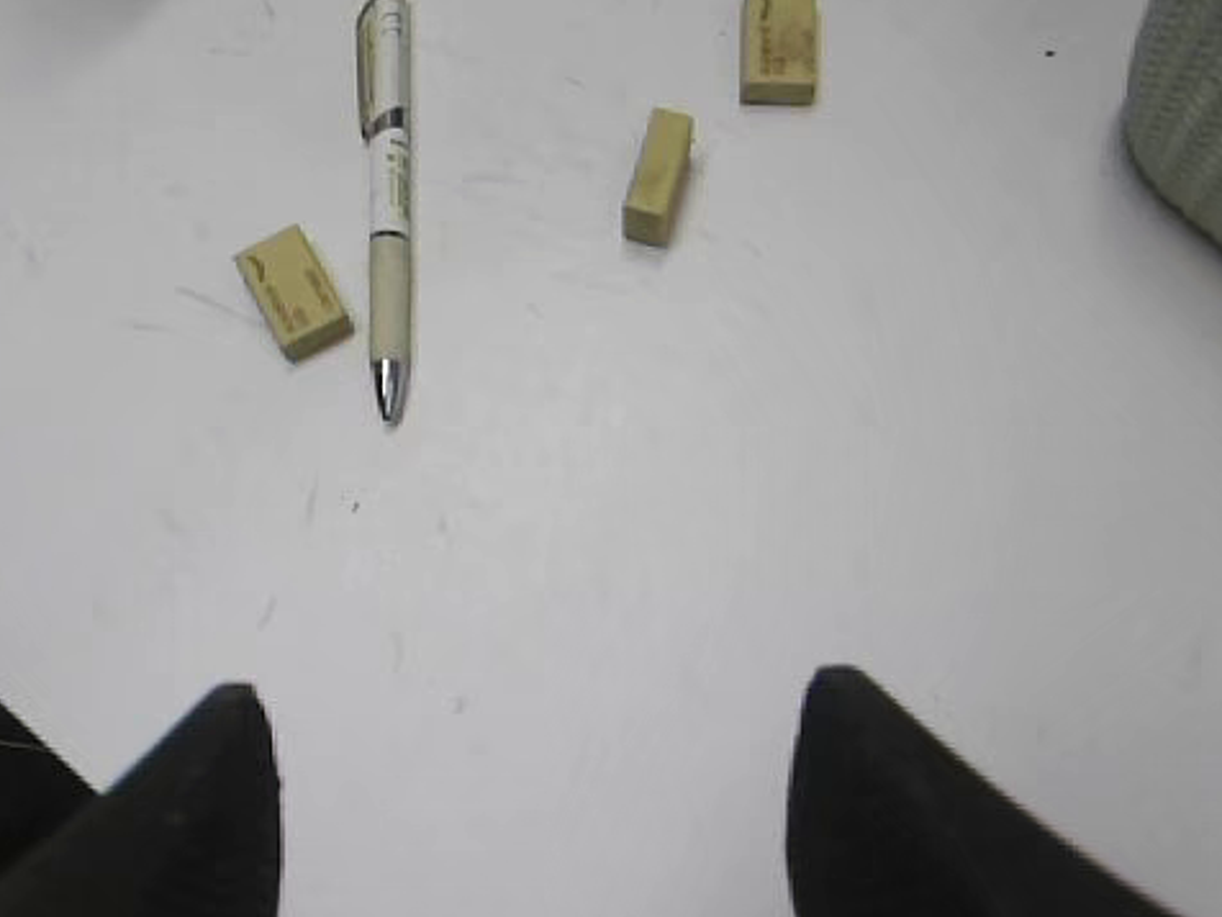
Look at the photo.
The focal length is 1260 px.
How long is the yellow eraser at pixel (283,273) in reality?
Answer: Looks like 3.5 cm.
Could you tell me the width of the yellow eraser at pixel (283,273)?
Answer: My estimate is 2.0 cm.
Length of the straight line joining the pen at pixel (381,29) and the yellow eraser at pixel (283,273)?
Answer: About 8.5 cm, straight-line.
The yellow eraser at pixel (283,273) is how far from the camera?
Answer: Somewhere near 35.5 cm.
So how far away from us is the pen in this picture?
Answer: It's roughly 38.1 cm from the lens.
